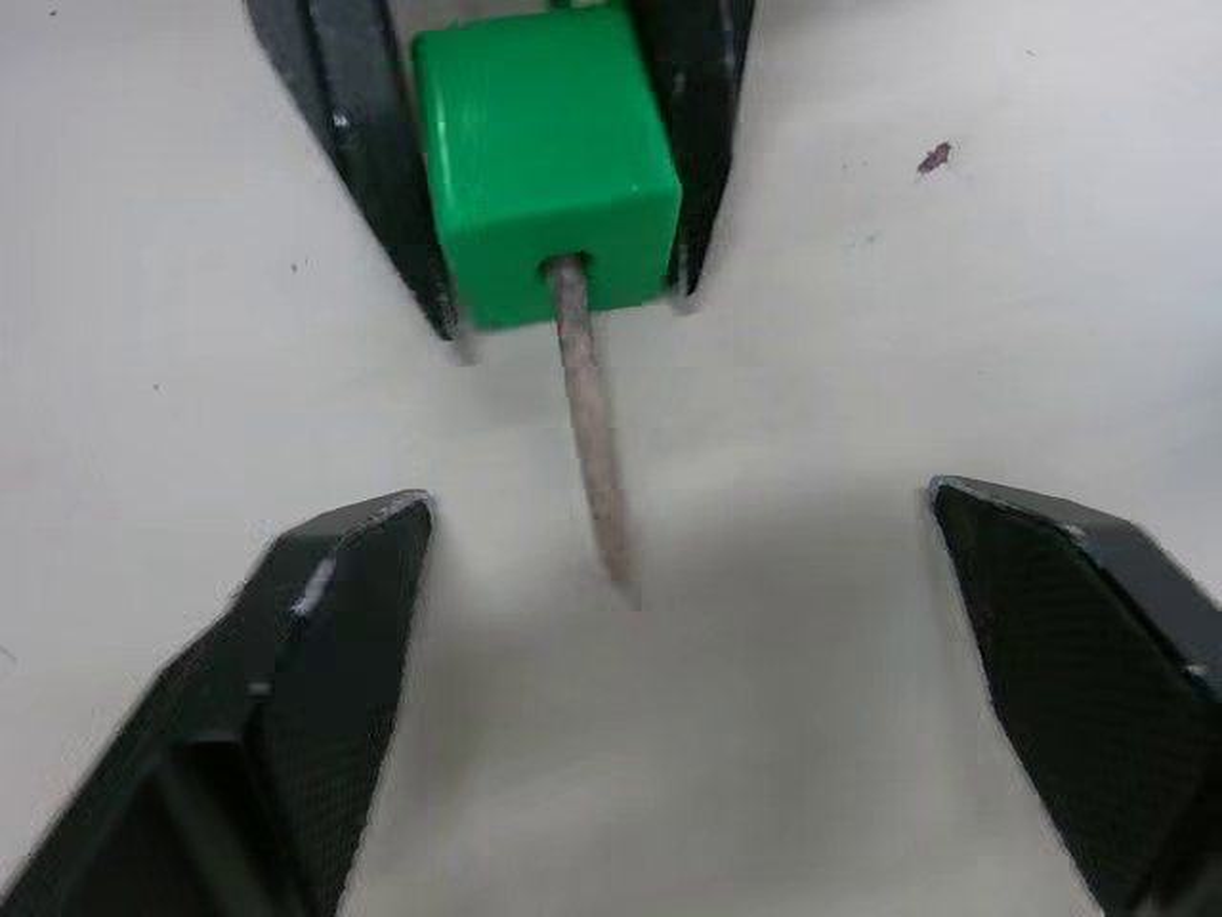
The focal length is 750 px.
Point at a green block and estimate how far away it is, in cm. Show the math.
Pixel: (545, 134)
Edges: (431, 185), (666, 144)
Size in the image = √((666 − 431)² + (185 − 144)²) = 239 px
Real size ≈ 2.7 cm
Distance from the camera = focal length × real size / size in the image = 750 × 2.7 / 239 = 8.5 cm
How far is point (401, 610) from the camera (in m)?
0.088
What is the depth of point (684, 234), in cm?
9.7
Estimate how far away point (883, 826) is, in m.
0.086
